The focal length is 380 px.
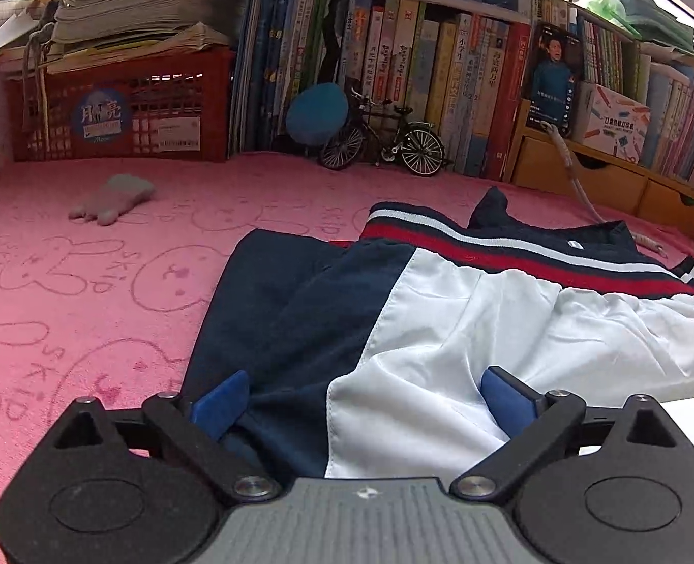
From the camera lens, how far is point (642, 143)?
0.42m

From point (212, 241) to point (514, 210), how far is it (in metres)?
0.32

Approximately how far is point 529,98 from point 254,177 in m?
0.38

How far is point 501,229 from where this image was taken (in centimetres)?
25.2

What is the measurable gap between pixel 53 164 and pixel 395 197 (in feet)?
1.49

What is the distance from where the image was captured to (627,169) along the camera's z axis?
1.447 feet

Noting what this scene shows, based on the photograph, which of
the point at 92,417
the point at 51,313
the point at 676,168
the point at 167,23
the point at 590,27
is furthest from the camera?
the point at 676,168

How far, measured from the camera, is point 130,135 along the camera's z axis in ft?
1.33

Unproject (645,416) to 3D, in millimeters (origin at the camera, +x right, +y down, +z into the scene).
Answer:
(74, 34, 69)

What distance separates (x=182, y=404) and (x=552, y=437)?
0.09 m

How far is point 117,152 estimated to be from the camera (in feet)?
1.36

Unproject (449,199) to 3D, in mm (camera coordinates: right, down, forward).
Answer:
(112, -91, 400)

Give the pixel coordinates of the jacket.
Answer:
[495,310]

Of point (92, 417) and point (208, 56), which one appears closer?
point (92, 417)

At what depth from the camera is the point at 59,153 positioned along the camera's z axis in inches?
15.87

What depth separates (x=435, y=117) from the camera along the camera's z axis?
0.47 m

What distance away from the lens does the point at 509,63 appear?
1.304 feet

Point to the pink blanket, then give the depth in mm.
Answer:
[87, 284], 205 mm

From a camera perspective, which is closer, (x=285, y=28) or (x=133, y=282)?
(x=133, y=282)
